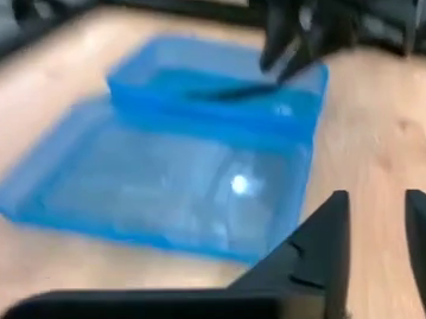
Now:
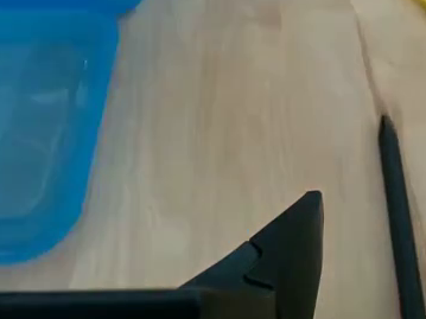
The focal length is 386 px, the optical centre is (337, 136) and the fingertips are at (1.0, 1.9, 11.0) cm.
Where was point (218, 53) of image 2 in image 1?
[357, 178]
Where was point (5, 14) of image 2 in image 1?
[245, 133]
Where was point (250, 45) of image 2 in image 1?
[375, 178]
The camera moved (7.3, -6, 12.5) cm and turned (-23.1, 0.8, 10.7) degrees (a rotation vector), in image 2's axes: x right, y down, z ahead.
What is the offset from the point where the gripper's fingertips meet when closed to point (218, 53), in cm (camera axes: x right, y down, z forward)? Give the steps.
Match in image 1: (357, 178)
Lens distortion: small
With the camera's turn undone = (357, 178) rotated by (23.1, -0.8, -10.7) degrees = (345, 16)
Shift in x = 345 − 218 = 127 px
Pixels from centre = 345 − 337 = 8 px
Depth = (focal length × move right − pixels from centre × move ahead) ÷ shift = (386 × 7.3 − 8 × 12.5) ÷ 127 = (2817.8 − 100) ÷ 127 = 2717.8 ÷ 127 = 21.4 cm
Right of the camera = (x − centre x) × depth ÷ focal length = (218 − 337) × 21.4 ÷ 386 = -6.6 cm
Down from the camera = (y − centre y) × depth ÷ focal length = (53 − 136) × 21.4 ÷ 386 = -4.6 cm
Offset = (right, down, depth) − fingertips = (-6.6, -4.6, 21.4) − (1.0, 1.9, 11.0) = (-7.6, -6.5, 10.4) cm
Between the fingers? no
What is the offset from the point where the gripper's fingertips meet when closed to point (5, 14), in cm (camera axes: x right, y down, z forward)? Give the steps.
Match in image 1: (245, 133)
Lens distortion: small
With the camera's turn undone = (245, 133) rotated by (23.1, -0.8, -10.7) degrees = (217, -11)
Shift in x = 217 − 5 = 212 px
Pixels from centre = 217 − 337 = -120 px
Depth = (focal length × move right − pixels from centre × move ahead) ÷ shift = (386 × 7.3 − (-120) × 12.5) ÷ 212 = (2817.8 − (-1500)) ÷ 212 = 4317.8 ÷ 212 = 20.4 cm
Right of the camera ≈ -17.8 cm
Down from the camera ≈ -6.5 cm
Offset = (right, down, depth) − fingertips = (-17.8, -6.5, 20.4) − (1.0, 1.9, 11.0) = (-18.8, -8.4, 9.4) cm
Between the fingers? no
